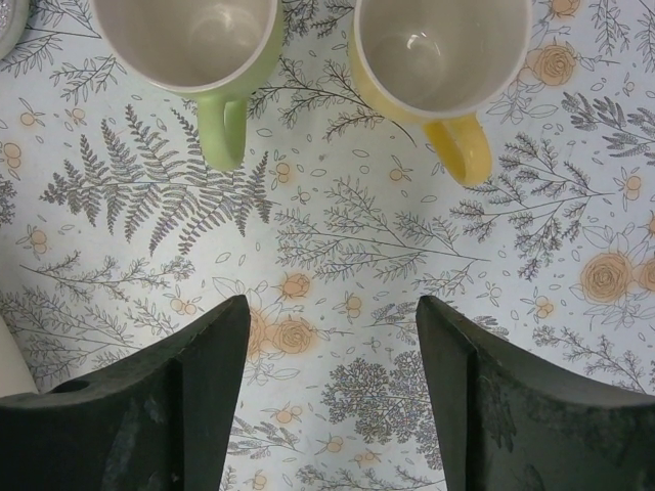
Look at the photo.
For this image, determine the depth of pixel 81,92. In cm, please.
roughly 29.3 cm
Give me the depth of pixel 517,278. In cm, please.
roughly 32.6 cm
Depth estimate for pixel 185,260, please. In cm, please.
roughly 31.6 cm
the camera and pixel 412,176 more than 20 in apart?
nope
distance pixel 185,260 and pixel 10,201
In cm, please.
roughly 12.4 cm
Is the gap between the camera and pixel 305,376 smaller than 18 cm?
nope
